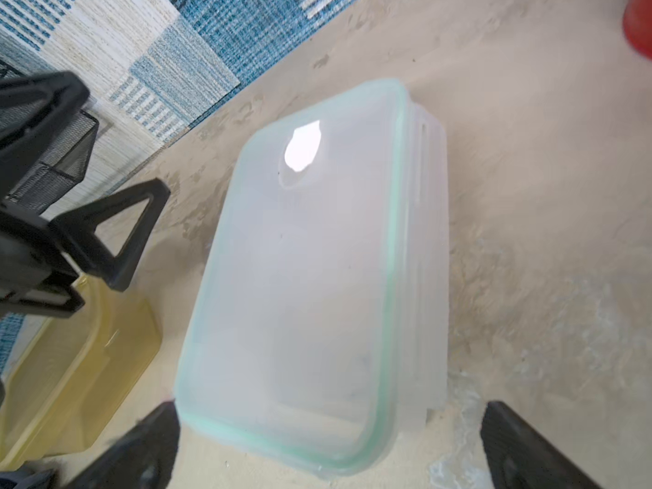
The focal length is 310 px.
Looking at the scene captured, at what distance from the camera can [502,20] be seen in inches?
9.78

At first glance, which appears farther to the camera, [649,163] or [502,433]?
[649,163]

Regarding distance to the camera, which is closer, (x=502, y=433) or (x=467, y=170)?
(x=502, y=433)

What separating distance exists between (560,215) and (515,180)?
3.3 centimetres

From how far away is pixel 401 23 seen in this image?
1.052 feet

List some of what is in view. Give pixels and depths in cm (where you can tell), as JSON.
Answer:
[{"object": "clear lunch box", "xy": [425, 269]}, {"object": "amber lunch box", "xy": [86, 357], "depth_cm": 28.1}]

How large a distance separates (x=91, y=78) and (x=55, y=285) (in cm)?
44.1

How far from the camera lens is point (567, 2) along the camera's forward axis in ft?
0.725

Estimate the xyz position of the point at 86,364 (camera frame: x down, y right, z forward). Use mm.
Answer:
(101, -216, 285)

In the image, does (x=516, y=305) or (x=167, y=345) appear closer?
(x=516, y=305)

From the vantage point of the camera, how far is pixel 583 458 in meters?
0.132

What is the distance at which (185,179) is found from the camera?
463 millimetres

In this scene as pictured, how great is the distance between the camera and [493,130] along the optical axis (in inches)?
8.47

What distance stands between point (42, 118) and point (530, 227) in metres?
0.262

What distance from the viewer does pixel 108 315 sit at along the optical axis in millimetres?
294

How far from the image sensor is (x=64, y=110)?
6.06 inches

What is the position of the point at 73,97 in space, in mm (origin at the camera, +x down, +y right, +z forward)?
(-68, -125, 157)

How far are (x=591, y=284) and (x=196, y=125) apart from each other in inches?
21.34
